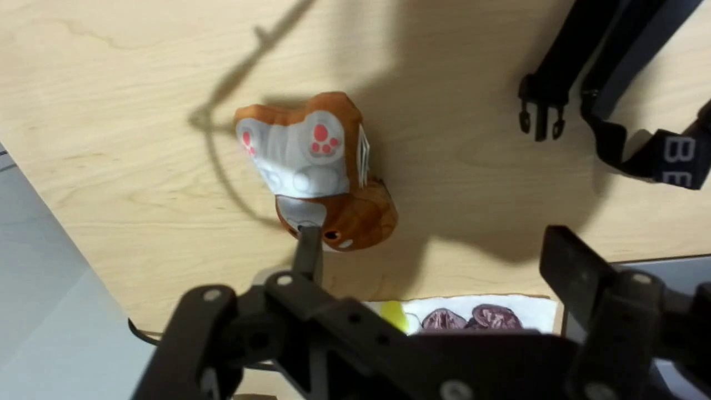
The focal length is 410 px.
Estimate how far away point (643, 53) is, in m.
0.236
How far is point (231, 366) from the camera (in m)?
0.111
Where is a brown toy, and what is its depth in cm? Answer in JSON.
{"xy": [328, 178], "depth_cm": 26.1}
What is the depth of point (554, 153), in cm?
31.0
